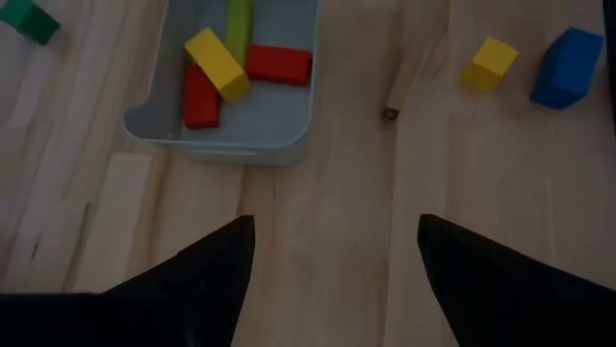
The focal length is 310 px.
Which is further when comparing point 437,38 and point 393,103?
point 437,38

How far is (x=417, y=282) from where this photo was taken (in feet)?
0.86

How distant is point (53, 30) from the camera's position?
1.109 ft

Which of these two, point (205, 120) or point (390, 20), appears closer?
point (205, 120)

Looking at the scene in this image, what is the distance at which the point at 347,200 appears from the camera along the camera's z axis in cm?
28.1

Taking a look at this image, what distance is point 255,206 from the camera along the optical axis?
0.28 m

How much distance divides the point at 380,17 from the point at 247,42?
0.458 feet

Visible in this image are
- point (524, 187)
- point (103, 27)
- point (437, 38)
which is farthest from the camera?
point (103, 27)

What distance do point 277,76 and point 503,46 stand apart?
20.5cm

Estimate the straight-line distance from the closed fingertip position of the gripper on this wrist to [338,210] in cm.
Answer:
17.1

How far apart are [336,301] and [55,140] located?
317mm

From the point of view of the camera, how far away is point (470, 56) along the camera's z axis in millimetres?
306

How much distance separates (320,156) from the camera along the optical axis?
0.29 metres

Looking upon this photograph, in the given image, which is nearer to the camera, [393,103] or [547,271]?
[547,271]

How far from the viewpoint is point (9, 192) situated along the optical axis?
0.30m

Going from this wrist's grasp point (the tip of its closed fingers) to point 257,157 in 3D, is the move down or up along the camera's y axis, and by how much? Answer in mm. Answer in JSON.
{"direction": "up", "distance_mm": 35}

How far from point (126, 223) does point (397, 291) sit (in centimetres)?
25.1

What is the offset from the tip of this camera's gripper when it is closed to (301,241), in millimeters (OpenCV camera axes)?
(-18, 38, 165)

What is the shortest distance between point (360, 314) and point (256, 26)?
0.970ft

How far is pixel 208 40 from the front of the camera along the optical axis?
285 mm

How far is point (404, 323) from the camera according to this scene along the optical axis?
256mm

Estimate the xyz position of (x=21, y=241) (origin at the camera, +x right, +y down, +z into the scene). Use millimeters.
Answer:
(-270, 61, 288)

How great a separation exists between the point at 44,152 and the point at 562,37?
19.99 inches

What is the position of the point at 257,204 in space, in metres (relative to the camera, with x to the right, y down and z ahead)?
(-0.048, 0.026, 0.284)

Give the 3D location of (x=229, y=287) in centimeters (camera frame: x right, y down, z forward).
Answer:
(-2.1, 2.9, 8.2)

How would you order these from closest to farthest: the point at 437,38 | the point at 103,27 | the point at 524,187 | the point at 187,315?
the point at 187,315
the point at 524,187
the point at 437,38
the point at 103,27

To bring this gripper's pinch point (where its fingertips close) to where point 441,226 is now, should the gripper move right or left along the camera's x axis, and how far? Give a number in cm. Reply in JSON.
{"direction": "right", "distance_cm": 2.9}
